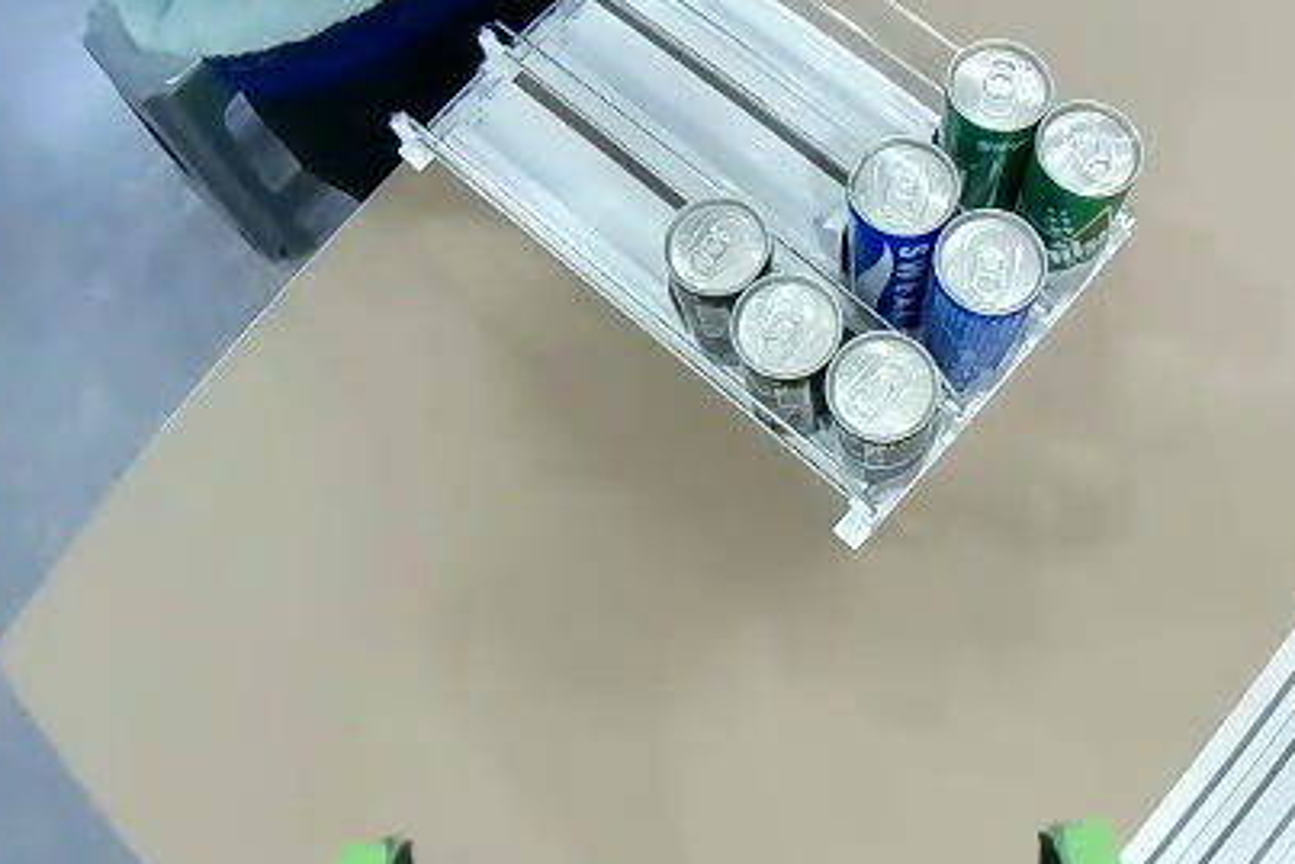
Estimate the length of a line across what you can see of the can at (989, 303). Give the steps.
Real span ≈ 4.5 cm
Edges: (933, 284), (1028, 316)
Span in pixels = √((1028 - 933)² + (316 - 284)²) = 100 px
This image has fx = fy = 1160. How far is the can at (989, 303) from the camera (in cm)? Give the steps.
Distance from the camera = focal length · real span / span in pixels = 1160 · 4.5 / 100 = 52.2 cm
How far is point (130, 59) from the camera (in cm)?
129.3
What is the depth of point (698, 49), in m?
0.69
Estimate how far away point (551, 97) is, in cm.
69.5
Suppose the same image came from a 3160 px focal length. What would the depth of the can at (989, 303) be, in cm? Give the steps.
Distance from the camera = focal length · real span / span in pixels = 3160 · 4.5 / 100 = 142.2 cm
